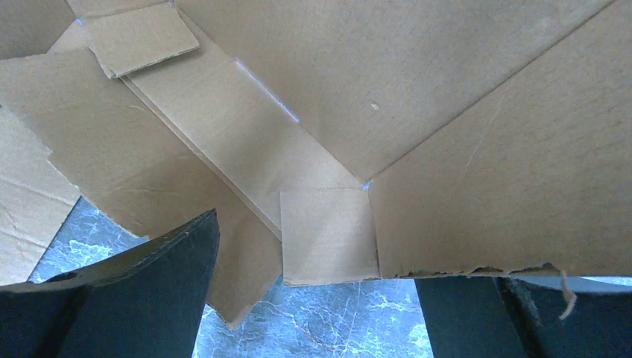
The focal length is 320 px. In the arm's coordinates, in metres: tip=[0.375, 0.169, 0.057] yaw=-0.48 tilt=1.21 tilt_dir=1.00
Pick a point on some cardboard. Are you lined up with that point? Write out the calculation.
Cardboard: pixel (330, 250)
Where the gripper would land if lowered vertically: (299, 226)
Gap right in the image ≈ 0.016 m
Gap up in the image ≈ -0.013 m
Image right, in the arm's axes = (cos(yaw), sin(yaw)) = (cos(-0.48), sin(-0.48)) = (0.887, -0.462)
Image up, in the arm's axes = (-sin(yaw), cos(yaw)) = (0.462, 0.887)
Move = gap right * image right + gap up * image up = 0.016 * (0.887, -0.462) + (-0.013) * (0.462, 0.887) = (0.008, -0.019) m
New position = tip + move = (0.375, 0.169) + (0.008, -0.019) = (0.383, 0.150) m
Distance to move = sqrt(0.008^2 + (-0.019)^2) = 0.021 m
Lined up (within 0.02 m)? 0.021 >= 0.02, so no
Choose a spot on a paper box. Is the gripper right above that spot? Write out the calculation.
Paper box: pixel (396, 134)
Where the gripper would land if lowered vertically: (299, 226)
Gap right in the image ≈ 0.037 m
Gap up in the image ≈ 0.037 m
Image right, in the arm's axes = (cos(yaw), sin(yaw)) = (cos(-0.48), sin(-0.48)) = (0.887, -0.462)
Image up, in the arm's axes = (-sin(yaw), cos(yaw)) = (0.462, 0.887)
Move = gap right * image right + gap up * image up = 0.037 * (0.887, -0.462) + 0.037 * (0.462, 0.887) = (0.050, 0.016) m
New position = tip + move = (0.375, 0.169) + (0.050, 0.016) = (0.425, 0.185) m
Distance to move = sqrt(0.050^2 + 0.016^2) = 0.052 m
Lined up (within 0.02 m)? 0.052 >= 0.02, so no
